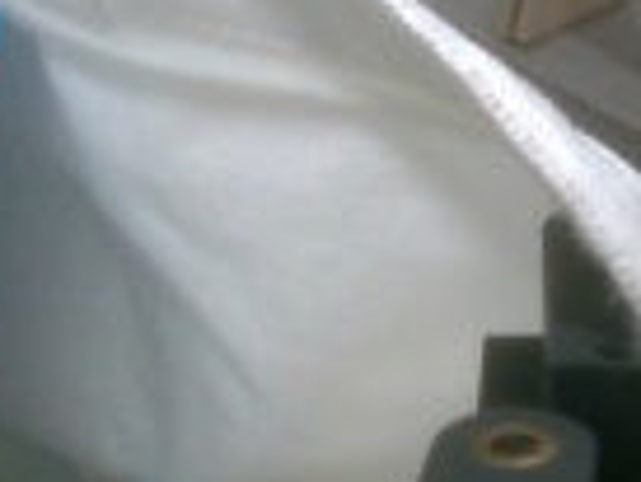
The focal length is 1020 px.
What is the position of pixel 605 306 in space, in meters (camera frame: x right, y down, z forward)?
(0.024, 0.006, 0.084)

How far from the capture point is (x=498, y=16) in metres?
2.189

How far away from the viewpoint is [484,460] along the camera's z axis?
6.9 cm

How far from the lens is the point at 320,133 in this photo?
0.143 meters

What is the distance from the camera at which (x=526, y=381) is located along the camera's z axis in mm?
84

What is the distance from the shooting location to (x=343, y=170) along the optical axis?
14.3 centimetres

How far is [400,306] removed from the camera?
0.492 ft

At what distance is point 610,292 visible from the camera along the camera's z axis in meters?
0.085

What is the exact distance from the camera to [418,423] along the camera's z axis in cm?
16.2

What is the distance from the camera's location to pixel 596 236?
88 mm
